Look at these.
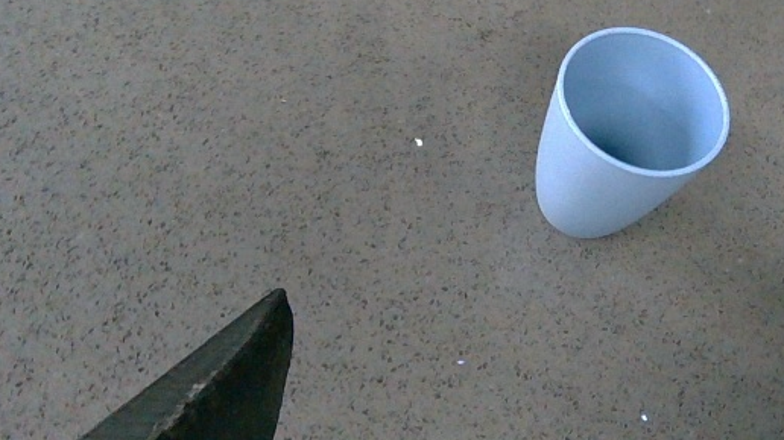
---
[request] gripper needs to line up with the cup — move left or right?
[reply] Right.
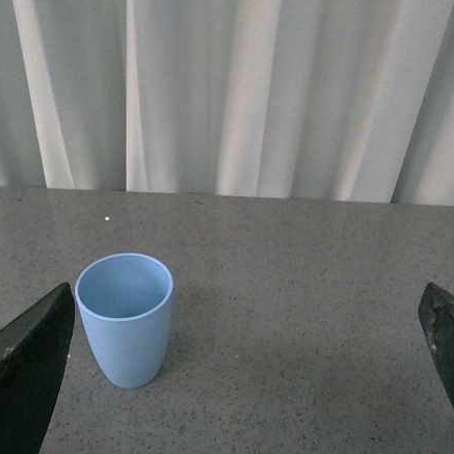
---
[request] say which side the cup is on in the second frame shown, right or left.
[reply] Left.
